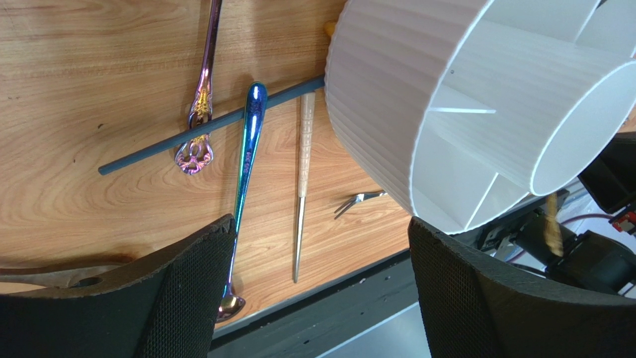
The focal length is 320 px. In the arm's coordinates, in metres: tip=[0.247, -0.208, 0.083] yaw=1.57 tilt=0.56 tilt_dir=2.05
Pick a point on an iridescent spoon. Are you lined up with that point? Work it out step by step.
Iridescent spoon: at (248, 149)
Where the gripper would land: (262, 148)
Gap right in the picture ≈ -0.012 m
Gap up in the picture ≈ 0.010 m
Picture right, in the arm's axes = (cos(yaw), sin(yaw)) = (cos(1.57), sin(1.57)) = (0.001, 1.000)
Picture up, in the arm's axes = (-sin(yaw), cos(yaw)) = (-1.000, 0.001)
Move = gap right × picture right + gap up × picture up = -0.012 × (0.001, 1.000) + 0.010 × (-1.000, 0.001) = (-0.010, -0.012) m
Goal = tip + move = (0.247, -0.208) + (-0.010, -0.012) = (0.237, -0.220) m
Length of the move = √((-0.010)² + (-0.012)²) = 0.016 m
Lined up (within 0.02 m)? 0.016 < 0.02, so yes
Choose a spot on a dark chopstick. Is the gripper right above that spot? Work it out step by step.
Dark chopstick: at (179, 139)
Where the gripper would land: (262, 148)
Gap right in the picture ≈ -0.047 m
Gap up in the picture ≈ 0.024 m
Picture right, in the arm's axes = (cos(yaw), sin(yaw)) = (cos(1.57), sin(1.57)) = (0.001, 1.000)
Picture up, in the arm's axes = (-sin(yaw), cos(yaw)) = (-1.000, 0.001)
Move = gap right × picture right + gap up × picture up = -0.047 × (0.001, 1.000) + 0.024 × (-1.000, 0.001) = (-0.024, -0.047) m
Goal = tip + move = (0.247, -0.208) + (-0.024, -0.047) = (0.223, -0.255) m
Length of the move = √((-0.024)² + (-0.047)²) = 0.053 m
Lined up (within 0.02 m)? 0.053 ≥ 0.02, so no
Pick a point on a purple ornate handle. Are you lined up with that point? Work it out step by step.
Purple ornate handle: at (201, 89)
Where the gripper would land: (262, 148)
Gap right in the picture ≈ -0.030 m
Gap up in the picture ≈ 0.046 m
Picture right, in the arm's axes = (cos(yaw), sin(yaw)) = (cos(1.57), sin(1.57)) = (0.001, 1.000)
Picture up, in the arm's axes = (-sin(yaw), cos(yaw)) = (-1.000, 0.001)
Move = gap right × picture right + gap up × picture up = -0.030 × (0.001, 1.000) + 0.046 × (-1.000, 0.001) = (-0.046, -0.030) m
Goal = tip + move = (0.247, -0.208) + (-0.046, -0.030) = (0.201, -0.238) m
Length of the move = √((-0.046)² + (-0.030)²) = 0.055 m
Lined up (within 0.02 m)? 0.055 ≥ 0.02, so no
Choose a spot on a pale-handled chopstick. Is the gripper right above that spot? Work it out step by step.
Pale-handled chopstick: at (302, 186)
Where the gripper would land: (262, 148)
Gap right in the picture ≈ 0.025 m
Gap up in the picture ≈ -0.037 m
Picture right, in the arm's axes = (cos(yaw), sin(yaw)) = (cos(1.57), sin(1.57)) = (0.001, 1.000)
Picture up, in the arm's axes = (-sin(yaw), cos(yaw)) = (-1.000, 0.001)
Move = gap right × picture right + gap up × picture up = 0.025 × (0.001, 1.000) + (-0.037) × (-1.000, 0.001) = (0.037, 0.025) m
Goal = tip + move = (0.247, -0.208) + (0.037, 0.025) = (0.284, -0.183) m
Length of the move = √(0.037² + 0.025²) = 0.045 m
Lined up (within 0.02 m)? 0.045 ≥ 0.02, so no
